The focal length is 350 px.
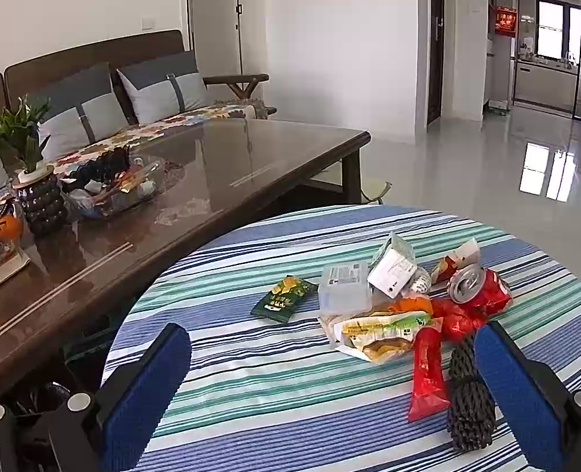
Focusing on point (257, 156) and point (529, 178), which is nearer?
point (257, 156)

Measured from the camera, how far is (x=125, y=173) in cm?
65.4

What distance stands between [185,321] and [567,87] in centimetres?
603.3

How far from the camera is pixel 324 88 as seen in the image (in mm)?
2738

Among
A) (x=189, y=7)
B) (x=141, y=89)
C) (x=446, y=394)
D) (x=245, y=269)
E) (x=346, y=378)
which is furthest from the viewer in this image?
(x=189, y=7)

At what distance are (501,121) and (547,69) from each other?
202.7 cm

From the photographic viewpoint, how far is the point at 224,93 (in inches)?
90.93

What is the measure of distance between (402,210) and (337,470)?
1.644ft

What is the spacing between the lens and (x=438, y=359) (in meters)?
0.311

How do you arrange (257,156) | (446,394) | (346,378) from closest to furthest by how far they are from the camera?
(446,394) → (346,378) → (257,156)

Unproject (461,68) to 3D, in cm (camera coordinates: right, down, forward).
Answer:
(178.7, -181.3, 311.3)

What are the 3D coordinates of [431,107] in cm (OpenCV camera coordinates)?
(140.3, -131.0, 315.8)

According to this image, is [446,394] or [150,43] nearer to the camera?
[446,394]

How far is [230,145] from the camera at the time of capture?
0.984 m

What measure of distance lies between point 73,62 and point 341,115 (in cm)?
209.2

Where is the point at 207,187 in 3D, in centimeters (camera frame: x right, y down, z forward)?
(-17.7, -10.2, 72.4)

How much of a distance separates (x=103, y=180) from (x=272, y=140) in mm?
525

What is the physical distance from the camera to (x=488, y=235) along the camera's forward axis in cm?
53.5

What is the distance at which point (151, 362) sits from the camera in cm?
8.6

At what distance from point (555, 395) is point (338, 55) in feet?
9.540

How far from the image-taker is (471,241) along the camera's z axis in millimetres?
415

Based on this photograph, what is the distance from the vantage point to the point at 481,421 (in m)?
0.225

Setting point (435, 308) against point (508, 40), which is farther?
point (508, 40)
